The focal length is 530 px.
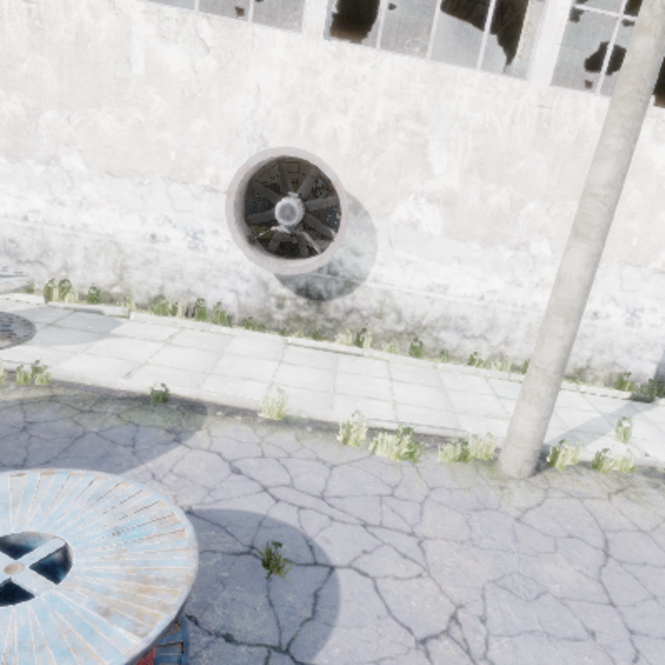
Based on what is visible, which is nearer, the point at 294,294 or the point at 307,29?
the point at 307,29

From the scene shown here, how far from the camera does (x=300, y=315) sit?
11083 mm

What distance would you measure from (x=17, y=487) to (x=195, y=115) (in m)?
7.98

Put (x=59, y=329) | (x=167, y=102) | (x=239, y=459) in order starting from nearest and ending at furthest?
(x=239, y=459) → (x=59, y=329) → (x=167, y=102)

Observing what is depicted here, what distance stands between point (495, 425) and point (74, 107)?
9260 millimetres

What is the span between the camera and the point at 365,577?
4.68 metres

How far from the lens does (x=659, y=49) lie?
542 cm

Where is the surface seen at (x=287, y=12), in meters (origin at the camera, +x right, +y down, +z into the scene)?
(-1.97, -14.69, 26.03)

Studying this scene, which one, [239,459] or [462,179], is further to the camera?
[462,179]

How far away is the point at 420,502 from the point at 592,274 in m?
3.30

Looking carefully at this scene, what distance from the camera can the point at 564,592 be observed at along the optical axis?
4811mm

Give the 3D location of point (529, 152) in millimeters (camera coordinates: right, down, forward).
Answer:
(3694, -3324, 9983)

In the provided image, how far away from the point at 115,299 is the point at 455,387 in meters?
7.00

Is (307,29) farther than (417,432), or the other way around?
(307,29)

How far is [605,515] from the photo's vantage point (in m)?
6.21

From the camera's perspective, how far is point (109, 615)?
293 cm

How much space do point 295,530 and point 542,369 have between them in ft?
11.6

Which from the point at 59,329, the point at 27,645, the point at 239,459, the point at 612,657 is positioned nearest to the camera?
the point at 27,645

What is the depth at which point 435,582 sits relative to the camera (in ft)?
15.5

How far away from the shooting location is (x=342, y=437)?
7074 millimetres

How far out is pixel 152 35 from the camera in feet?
32.2

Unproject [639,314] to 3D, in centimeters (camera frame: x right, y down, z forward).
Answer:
(639, -36, 1072)

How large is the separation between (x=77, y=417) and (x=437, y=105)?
25.7 feet
